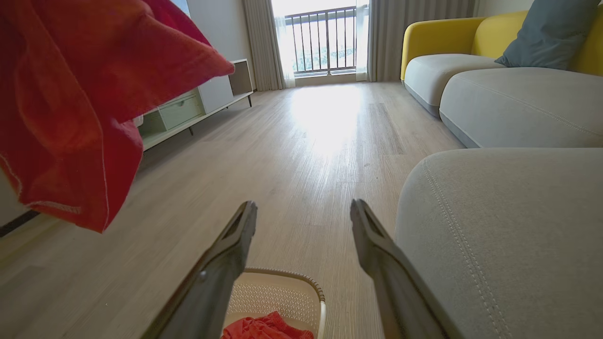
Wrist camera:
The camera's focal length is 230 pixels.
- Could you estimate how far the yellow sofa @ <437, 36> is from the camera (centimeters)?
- 224.1 cm
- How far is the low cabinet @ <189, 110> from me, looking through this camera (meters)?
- 1.641 m
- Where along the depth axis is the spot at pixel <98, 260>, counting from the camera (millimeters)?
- 804 mm
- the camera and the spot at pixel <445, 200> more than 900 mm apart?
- nope
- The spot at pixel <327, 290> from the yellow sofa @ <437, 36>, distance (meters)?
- 2.629 m
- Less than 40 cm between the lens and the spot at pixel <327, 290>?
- nope
